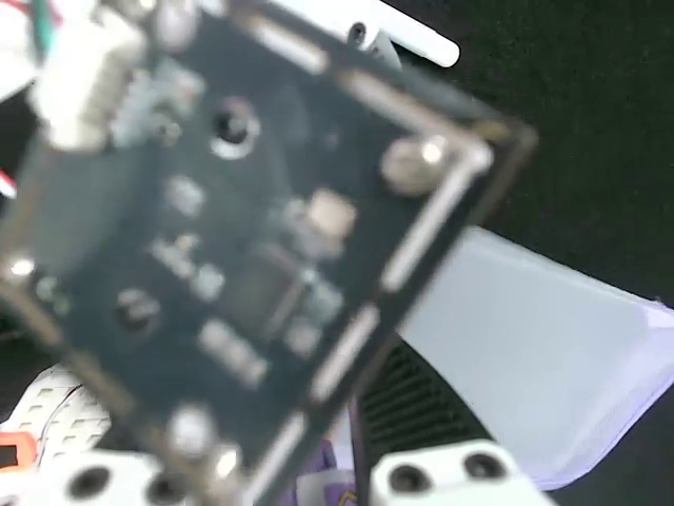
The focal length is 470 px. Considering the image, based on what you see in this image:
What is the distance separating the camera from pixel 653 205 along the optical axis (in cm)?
25.6

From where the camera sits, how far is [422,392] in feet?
0.32

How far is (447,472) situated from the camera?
0.08 metres

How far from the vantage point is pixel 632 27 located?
237mm

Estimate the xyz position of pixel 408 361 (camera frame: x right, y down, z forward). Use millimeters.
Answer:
(14, 24, 108)

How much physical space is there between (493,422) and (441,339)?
5.5 cm

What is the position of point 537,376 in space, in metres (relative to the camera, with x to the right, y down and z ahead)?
(0.099, 0.064, 0.246)

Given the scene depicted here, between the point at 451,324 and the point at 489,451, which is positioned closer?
the point at 489,451

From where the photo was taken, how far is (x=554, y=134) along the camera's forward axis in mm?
238

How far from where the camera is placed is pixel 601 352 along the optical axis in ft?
0.83

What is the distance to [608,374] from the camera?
25.8 cm

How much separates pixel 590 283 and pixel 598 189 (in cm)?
4.9

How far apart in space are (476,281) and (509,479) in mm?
159

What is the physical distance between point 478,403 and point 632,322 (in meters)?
0.10

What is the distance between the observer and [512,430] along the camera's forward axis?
248 millimetres

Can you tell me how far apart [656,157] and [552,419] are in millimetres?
149

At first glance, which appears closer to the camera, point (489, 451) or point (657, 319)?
point (489, 451)

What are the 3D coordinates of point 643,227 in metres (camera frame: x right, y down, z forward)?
(0.160, -0.014, 0.257)

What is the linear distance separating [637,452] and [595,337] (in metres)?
0.09

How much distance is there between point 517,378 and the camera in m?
0.24

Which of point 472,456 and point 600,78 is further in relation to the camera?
point 600,78
